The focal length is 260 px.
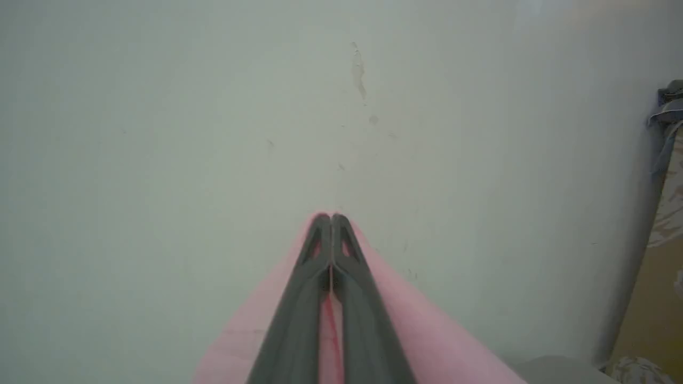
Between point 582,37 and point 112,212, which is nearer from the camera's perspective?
point 112,212

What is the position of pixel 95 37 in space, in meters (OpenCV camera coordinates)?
(-0.315, -0.213, 0.316)

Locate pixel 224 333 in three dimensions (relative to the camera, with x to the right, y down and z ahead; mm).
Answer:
(-197, 221, 436)

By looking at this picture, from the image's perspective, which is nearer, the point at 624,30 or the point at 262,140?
the point at 262,140

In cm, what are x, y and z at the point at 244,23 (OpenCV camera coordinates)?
(-13.9, -25.7, 36.9)

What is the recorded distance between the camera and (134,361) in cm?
39.8

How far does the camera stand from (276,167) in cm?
41.8

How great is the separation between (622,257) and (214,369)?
1225mm

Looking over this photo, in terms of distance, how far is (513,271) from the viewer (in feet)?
2.116

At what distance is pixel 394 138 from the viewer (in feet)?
1.565

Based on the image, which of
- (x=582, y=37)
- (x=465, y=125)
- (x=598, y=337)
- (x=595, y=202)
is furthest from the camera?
(x=598, y=337)

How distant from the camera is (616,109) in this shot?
690mm

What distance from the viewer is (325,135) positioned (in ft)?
1.425

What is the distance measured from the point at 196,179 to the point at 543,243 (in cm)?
80.7

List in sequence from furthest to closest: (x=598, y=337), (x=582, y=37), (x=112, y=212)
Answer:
(x=598, y=337) > (x=582, y=37) > (x=112, y=212)

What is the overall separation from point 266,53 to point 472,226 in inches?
20.47

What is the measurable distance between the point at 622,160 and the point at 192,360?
1.197 m

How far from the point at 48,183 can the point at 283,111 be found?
0.330m

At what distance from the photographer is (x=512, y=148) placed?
22.71 inches

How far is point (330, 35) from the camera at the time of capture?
410mm

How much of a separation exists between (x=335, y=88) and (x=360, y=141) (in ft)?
0.310

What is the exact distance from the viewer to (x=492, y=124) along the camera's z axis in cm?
54.7

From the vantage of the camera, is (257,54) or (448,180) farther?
(448,180)
